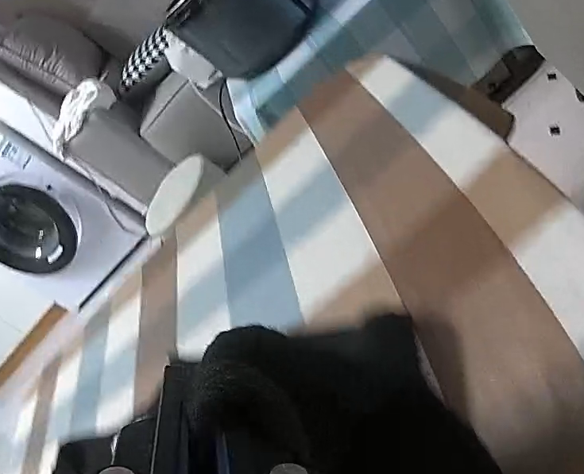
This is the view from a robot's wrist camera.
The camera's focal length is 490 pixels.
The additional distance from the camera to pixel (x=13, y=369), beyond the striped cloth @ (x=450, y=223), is 2.12 meters.
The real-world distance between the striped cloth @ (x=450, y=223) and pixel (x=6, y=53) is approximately 1.92 meters.
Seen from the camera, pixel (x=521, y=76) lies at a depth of 0.91 meters.
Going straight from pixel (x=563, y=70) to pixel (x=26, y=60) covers 1.80 meters.
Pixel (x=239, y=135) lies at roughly 1.56 meters from the camera.
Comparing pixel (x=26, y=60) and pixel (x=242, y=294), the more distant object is pixel (x=26, y=60).
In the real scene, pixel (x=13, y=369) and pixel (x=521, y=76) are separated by 2.78 meters, point to point.
